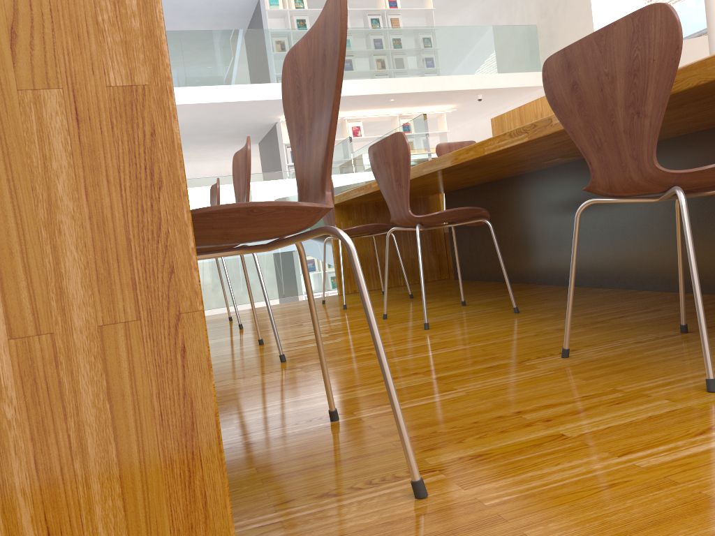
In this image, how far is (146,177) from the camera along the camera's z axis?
38 centimetres

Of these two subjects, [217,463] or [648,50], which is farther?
[648,50]

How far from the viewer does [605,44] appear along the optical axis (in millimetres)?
1204

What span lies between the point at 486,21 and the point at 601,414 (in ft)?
37.7

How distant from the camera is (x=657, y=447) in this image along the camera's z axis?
2.85ft

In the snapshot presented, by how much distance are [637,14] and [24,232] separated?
1.13 metres

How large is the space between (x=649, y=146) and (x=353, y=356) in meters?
0.98

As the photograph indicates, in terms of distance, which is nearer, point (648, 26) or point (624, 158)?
point (648, 26)

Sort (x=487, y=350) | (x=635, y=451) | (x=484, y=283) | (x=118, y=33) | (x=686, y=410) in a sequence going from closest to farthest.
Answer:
(x=118, y=33)
(x=635, y=451)
(x=686, y=410)
(x=487, y=350)
(x=484, y=283)

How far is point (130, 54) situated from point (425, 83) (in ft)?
30.0

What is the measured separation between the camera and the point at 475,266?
3666 mm

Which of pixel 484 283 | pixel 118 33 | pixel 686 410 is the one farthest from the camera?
pixel 484 283

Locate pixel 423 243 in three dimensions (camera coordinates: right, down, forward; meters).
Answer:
(0.43, -0.16, 4.03)

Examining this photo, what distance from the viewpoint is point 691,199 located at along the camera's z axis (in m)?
2.14

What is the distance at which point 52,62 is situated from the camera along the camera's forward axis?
364mm

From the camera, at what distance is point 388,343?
1.95m

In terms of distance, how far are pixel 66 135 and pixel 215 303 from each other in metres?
3.33

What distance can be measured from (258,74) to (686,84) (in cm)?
779

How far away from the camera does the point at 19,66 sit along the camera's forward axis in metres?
0.36

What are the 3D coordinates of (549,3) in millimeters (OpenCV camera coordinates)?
(2914, -4029, 9415)

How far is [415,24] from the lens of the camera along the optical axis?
39.9 ft

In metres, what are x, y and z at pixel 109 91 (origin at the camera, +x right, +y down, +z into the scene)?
(-0.15, -0.11, 0.37)
